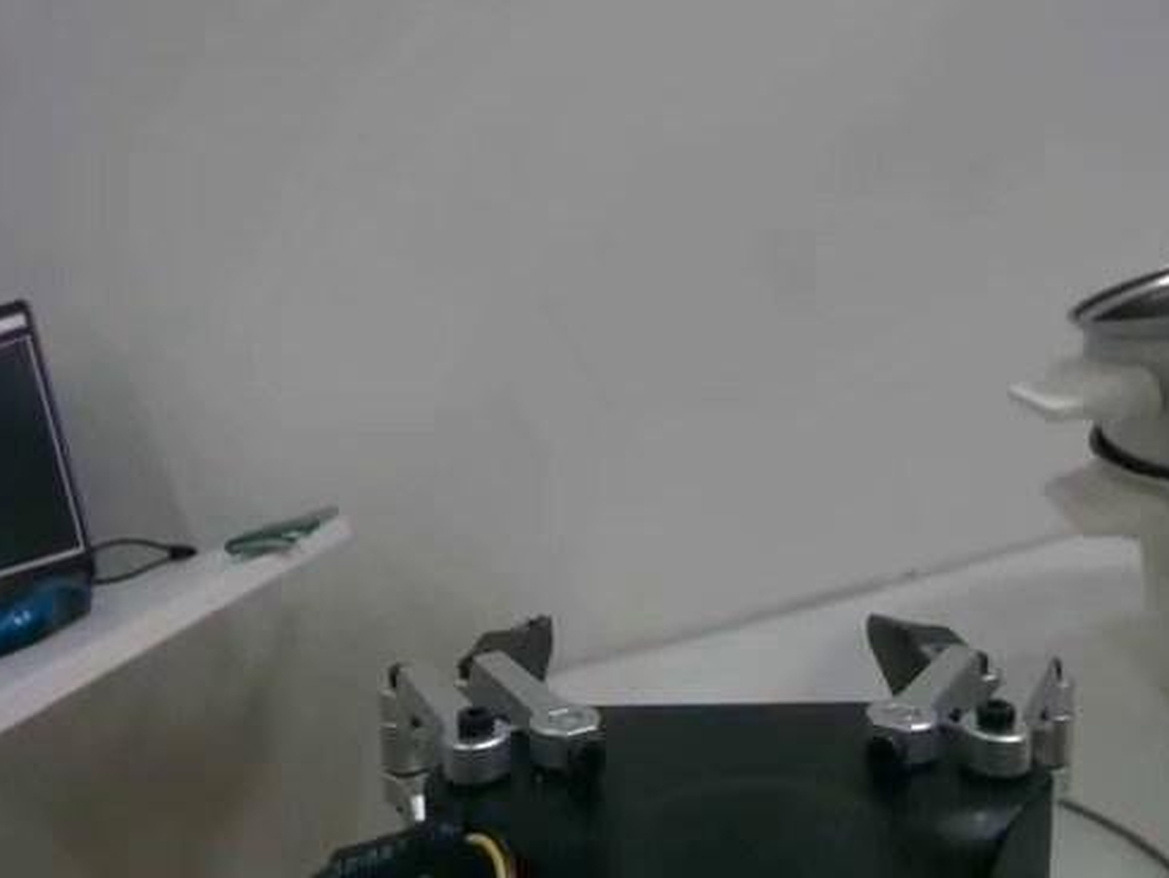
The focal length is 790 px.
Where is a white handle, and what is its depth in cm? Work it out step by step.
Location: (1096, 392)
Edges: (1012, 386), (1160, 394)
Span in pixels = √((1160 - 1012)² + (394 - 386)²) = 148 px
True span ≈ 7.1 cm
Depth = focal length × true span / span in pixels = 790 × 7.1 / 148 = 37.9 cm
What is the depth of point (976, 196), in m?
0.65
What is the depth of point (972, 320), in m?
0.66
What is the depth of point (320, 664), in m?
0.78
